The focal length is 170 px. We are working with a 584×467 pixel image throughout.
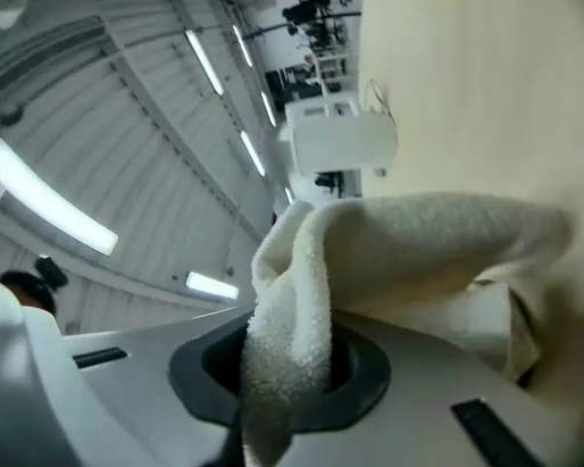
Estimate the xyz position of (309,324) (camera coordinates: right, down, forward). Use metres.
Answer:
(0.007, 0.038, 0.069)

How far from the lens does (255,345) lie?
0.228 ft

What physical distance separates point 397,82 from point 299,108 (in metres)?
0.222

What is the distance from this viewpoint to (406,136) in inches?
10.61

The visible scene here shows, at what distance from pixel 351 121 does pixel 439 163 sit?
0.677 feet

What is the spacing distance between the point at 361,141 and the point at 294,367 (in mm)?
390

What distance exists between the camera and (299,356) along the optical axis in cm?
6.3

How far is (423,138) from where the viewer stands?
0.211 m

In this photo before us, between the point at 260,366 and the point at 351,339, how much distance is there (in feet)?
0.134

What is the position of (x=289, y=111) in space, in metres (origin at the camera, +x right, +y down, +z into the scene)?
(-0.005, -0.276, 0.337)

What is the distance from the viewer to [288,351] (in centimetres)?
6.6

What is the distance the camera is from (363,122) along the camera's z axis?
30.5 centimetres

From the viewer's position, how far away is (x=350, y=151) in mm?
346

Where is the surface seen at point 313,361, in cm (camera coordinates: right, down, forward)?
(0.9, 5.1, 6.1)

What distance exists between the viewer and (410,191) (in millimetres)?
279

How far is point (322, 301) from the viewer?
7.3cm

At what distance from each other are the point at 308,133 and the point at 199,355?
39.7cm
